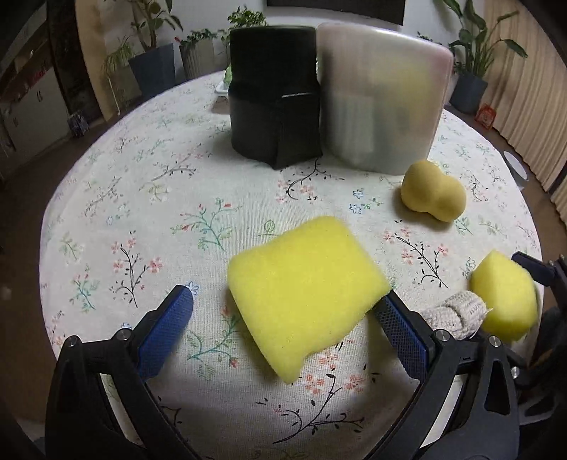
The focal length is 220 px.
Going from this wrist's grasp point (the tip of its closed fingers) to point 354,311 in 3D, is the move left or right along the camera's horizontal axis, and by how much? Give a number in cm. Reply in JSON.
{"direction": "right", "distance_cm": 3.2}

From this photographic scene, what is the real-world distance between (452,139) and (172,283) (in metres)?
0.372

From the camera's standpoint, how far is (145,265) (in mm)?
122

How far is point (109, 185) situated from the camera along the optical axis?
0.560 feet

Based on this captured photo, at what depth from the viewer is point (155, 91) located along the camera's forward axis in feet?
4.570

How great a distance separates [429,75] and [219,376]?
0.230 metres

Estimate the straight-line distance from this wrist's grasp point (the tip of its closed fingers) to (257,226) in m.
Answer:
0.039

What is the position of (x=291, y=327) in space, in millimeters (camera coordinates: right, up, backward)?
(4, -40, -80)

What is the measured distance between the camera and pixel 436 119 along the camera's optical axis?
0.438 ft

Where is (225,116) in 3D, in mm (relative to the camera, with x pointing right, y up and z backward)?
(-70, 136, -239)

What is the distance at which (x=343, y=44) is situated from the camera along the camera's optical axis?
10.4 centimetres

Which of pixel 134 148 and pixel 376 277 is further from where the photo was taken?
pixel 134 148

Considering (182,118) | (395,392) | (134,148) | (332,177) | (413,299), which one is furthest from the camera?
(182,118)

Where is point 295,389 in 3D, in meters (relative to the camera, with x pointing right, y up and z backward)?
(0.006, -0.078, -0.083)

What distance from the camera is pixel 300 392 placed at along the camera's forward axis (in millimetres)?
82

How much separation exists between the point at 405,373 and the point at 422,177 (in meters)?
0.124

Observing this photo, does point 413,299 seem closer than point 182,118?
Yes

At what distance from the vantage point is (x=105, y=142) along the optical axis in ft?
0.764

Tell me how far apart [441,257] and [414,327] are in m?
0.083

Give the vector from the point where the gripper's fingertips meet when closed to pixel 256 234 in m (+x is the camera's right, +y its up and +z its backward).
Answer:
(-0.016, 0.030, -0.007)

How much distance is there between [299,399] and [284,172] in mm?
157

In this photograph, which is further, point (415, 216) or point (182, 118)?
point (182, 118)

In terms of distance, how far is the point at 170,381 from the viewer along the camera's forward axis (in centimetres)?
8.1

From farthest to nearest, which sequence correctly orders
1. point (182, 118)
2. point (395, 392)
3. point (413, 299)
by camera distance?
1. point (182, 118)
2. point (413, 299)
3. point (395, 392)

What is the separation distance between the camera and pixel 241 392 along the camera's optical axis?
8.2cm

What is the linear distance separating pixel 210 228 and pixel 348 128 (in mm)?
126

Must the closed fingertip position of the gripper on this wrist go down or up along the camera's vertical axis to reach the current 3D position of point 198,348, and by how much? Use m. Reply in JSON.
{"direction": "down", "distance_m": 0.029}
